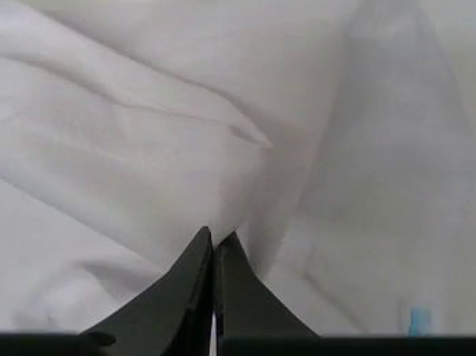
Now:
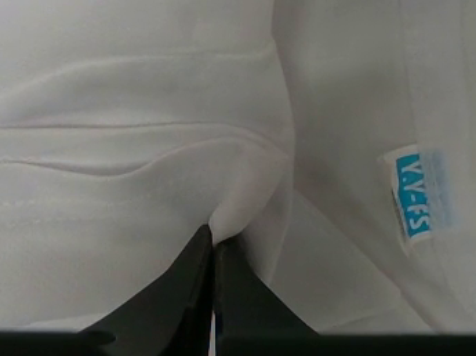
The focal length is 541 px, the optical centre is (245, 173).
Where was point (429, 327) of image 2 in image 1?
out of view
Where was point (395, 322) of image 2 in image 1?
out of view
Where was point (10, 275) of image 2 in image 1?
hidden
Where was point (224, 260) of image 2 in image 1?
on the gripper
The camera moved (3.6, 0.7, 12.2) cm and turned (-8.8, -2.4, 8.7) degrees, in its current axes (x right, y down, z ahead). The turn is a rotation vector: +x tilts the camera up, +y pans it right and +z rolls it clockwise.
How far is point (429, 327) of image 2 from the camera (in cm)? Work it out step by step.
Match in image 1: out of view, so can't triangulate
Estimated depth: about 16.6 cm
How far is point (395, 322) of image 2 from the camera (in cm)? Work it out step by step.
Match in image 1: out of view, so can't triangulate
Estimated depth: about 16.6 cm
